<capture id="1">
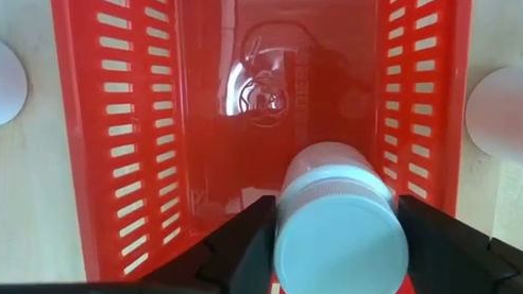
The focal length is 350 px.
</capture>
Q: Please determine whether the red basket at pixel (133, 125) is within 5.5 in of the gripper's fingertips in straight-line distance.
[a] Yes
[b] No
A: [a] Yes
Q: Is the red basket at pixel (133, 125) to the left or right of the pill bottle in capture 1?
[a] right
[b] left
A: [b] left
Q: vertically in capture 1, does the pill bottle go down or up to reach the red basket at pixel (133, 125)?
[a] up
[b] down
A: [a] up
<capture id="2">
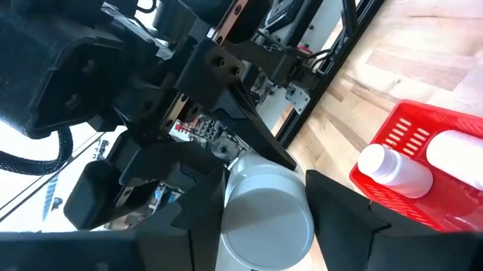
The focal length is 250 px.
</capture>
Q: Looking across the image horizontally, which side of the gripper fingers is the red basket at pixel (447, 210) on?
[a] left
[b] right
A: [b] right
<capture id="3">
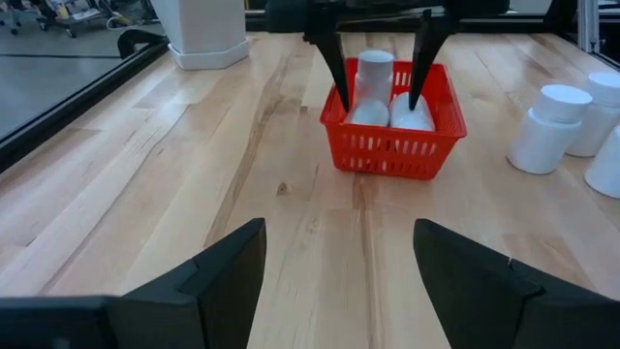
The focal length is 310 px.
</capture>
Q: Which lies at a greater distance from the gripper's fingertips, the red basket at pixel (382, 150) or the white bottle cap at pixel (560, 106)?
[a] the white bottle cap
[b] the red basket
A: [a] the white bottle cap
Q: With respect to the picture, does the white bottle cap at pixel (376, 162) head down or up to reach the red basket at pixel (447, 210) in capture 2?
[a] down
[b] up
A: [a] down
